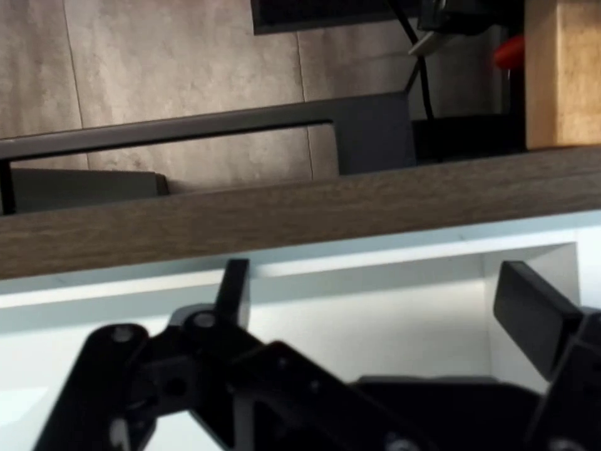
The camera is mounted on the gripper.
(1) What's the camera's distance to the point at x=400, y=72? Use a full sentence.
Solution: The depth at the point at x=400, y=72 is 91.4 cm.
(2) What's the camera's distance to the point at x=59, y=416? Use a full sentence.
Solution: The depth at the point at x=59, y=416 is 8.2 cm.
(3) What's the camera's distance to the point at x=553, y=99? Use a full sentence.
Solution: The depth at the point at x=553, y=99 is 21.8 cm.
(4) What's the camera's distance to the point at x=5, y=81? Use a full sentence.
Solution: The depth at the point at x=5, y=81 is 90.0 cm.
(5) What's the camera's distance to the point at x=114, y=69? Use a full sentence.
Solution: The depth at the point at x=114, y=69 is 90.1 cm.
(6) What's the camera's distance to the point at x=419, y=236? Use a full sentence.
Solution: The depth at the point at x=419, y=236 is 16.2 cm.
